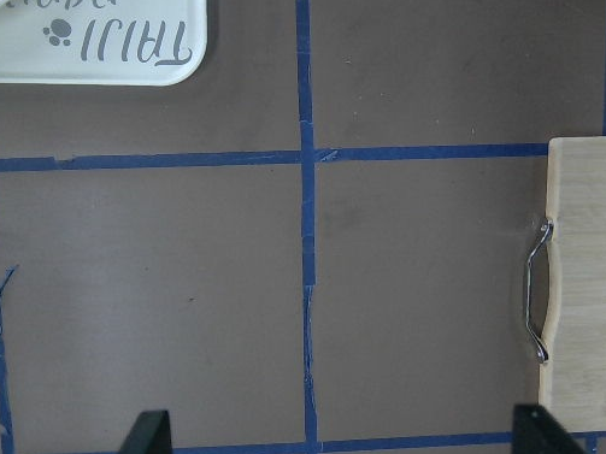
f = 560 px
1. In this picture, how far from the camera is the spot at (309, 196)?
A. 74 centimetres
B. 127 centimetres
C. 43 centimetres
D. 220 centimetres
C
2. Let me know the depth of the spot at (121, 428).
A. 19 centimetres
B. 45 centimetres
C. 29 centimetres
B
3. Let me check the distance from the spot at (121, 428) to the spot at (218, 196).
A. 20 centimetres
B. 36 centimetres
A
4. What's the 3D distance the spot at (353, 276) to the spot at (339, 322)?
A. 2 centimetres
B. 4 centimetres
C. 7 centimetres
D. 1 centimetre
B
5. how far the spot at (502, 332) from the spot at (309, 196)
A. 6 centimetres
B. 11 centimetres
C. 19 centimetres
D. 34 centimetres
C
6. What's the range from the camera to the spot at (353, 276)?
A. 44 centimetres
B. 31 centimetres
A
